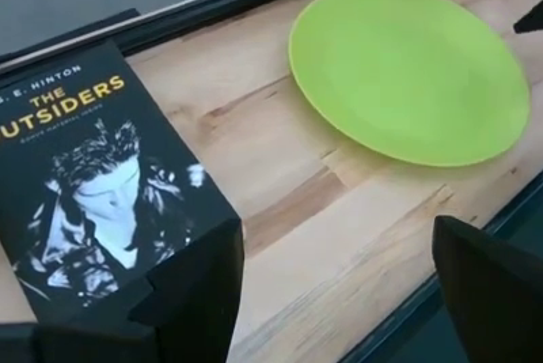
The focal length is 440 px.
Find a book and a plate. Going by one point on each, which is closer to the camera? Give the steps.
Book: pixel (82, 177), depth ~ 33.0 cm
Plate: pixel (409, 74), depth ~ 46.6 cm
Depths: 33.0 < 46.6
Closer: book
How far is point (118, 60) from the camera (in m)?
0.385
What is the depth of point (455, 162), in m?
0.393
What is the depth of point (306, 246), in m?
0.346
